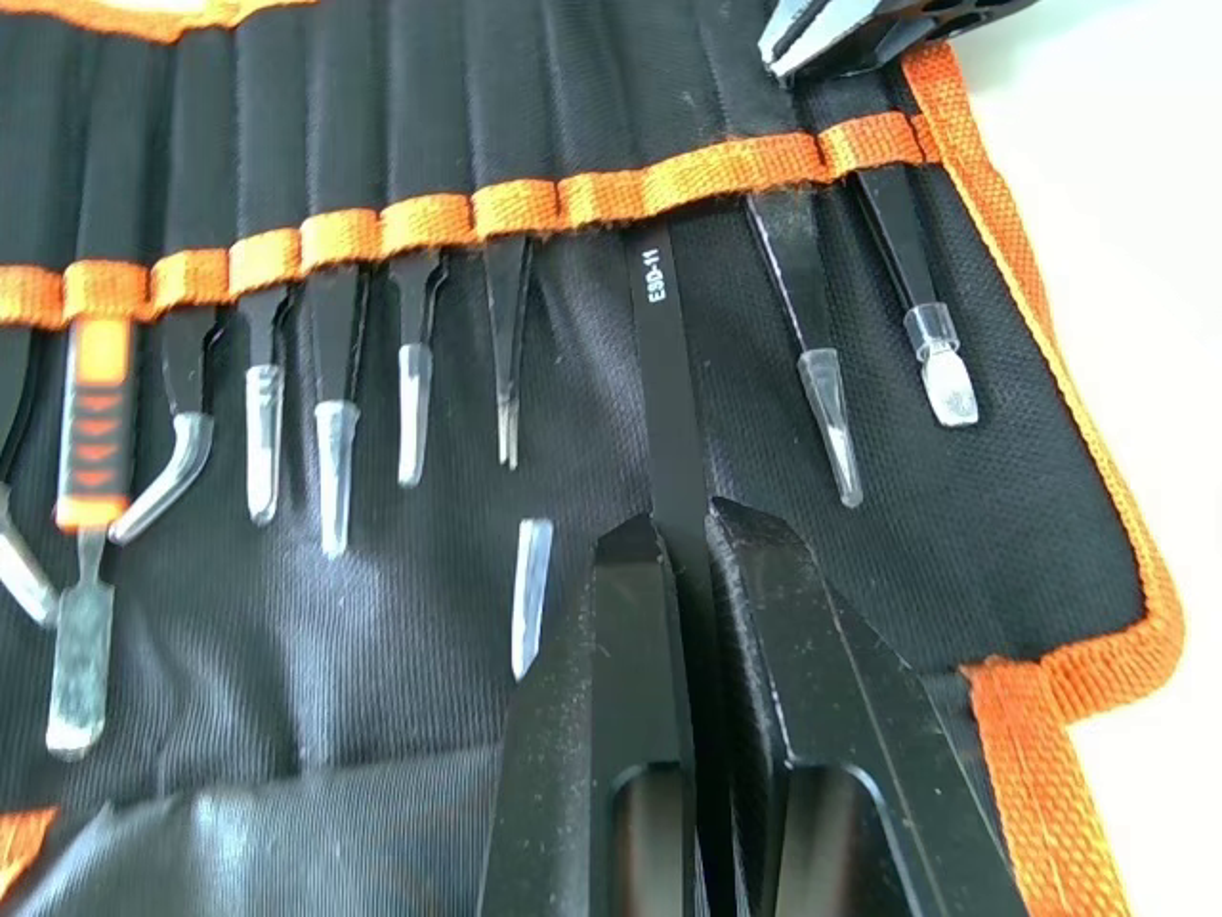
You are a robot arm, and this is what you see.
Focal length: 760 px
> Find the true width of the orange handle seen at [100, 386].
0.4in
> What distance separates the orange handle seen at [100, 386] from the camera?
4.9in
